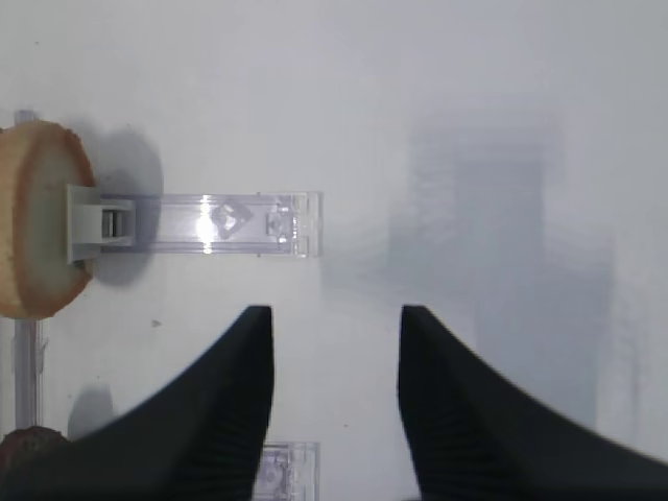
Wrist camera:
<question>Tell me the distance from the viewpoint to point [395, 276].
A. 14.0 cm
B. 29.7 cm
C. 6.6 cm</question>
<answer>B. 29.7 cm</answer>
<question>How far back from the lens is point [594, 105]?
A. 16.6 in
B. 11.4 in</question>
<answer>B. 11.4 in</answer>
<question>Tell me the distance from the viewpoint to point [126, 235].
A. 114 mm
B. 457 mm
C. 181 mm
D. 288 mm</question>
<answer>D. 288 mm</answer>
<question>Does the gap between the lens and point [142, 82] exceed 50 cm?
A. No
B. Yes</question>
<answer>A. No</answer>
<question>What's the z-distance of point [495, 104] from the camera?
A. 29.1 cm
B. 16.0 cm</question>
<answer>A. 29.1 cm</answer>
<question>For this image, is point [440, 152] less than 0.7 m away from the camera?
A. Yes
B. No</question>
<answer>A. Yes</answer>
